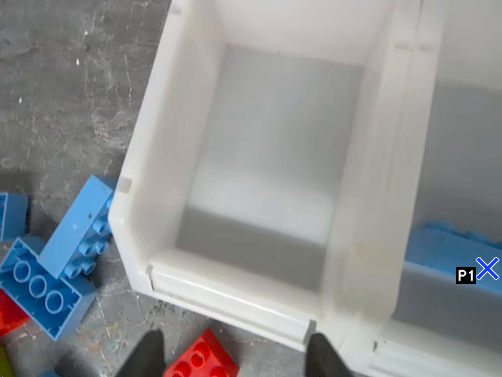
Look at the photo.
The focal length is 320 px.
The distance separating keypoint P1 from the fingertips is 14.3 centimetres.
